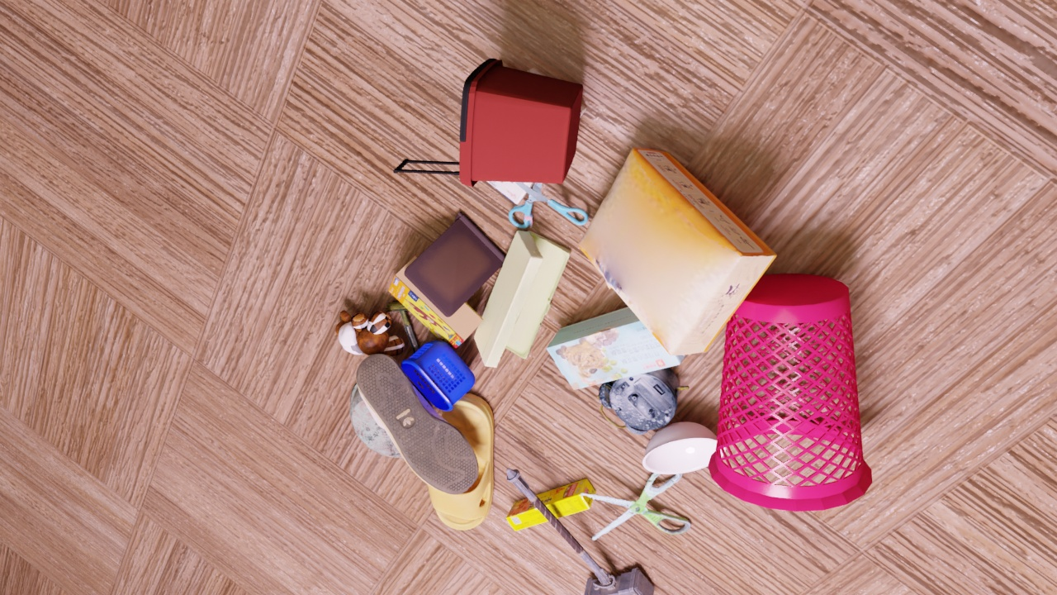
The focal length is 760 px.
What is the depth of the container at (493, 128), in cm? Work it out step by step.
Edge pixels: (395, 168), (569, 167)
True size across the view ≈ 19.4 cm
Size in the image = √((569 - 395)² + (168 - 167)²) = 174 px
Depth = focal length × true size / size in the image = 760 × 19.4 / 174 = 84.7 cm
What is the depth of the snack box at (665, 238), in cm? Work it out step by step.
Edge pixels: (607, 191), (734, 311)
True size across the view ≈ 19.6 cm
Size in the image = √((734 - 607)² + (311 - 191)²) = 175 px
Depth = focal length × true size / size in the image = 760 × 19.6 / 175 = 85.1 cm
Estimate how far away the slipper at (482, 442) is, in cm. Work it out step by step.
Edge pixels: (465, 394), (465, 530)
True size across the view ≈ 21.1 cm
Size in the image = 530 - 394 = 136 px
Depth = focal length × true size / size in the image = 760 × 21.1 / 136 = 117.9 cm
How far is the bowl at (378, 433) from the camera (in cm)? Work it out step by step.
Edge pixels: (350, 416), (440, 416)
True size across the view ≈ 14.4 cm
Size in the image = 440 - 350 = 90 px
Depth = focal length × true size / size in the image = 760 × 14.4 / 90 = 121.6 cm
